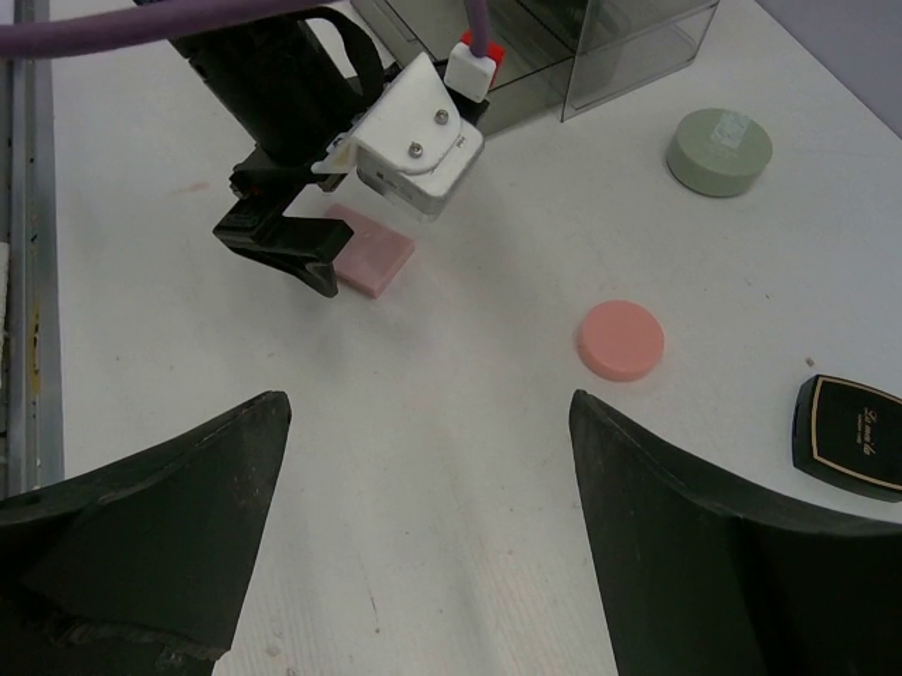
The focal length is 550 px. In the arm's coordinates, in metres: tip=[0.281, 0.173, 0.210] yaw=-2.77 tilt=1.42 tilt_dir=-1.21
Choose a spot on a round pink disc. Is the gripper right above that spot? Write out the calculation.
Round pink disc: at (622, 337)
Where the gripper would land: (424, 546)
Gap right in the image ≈ 0.127 m
Gap up in the image ≈ 0.130 m
Image right, in the arm's axes = (cos(yaw), sin(yaw)) = (cos(-2.77), sin(-2.77)) = (-0.932, -0.363)
Image up, in the arm's axes = (-sin(yaw), cos(yaw)) = (0.363, -0.932)
Move = gap right * image right + gap up * image up = 0.127 * (-0.932, -0.363) + 0.130 * (0.363, -0.932) = (-0.071, -0.167) m
Goal = tip + move = (0.281, 0.173) + (-0.071, -0.167) = (0.210, 0.006) m
Length of the move = sqrt((-0.071)^2 + (-0.167)^2) = 0.181 m
Lined up (within 0.02 m)? 0.181 >= 0.02, so no
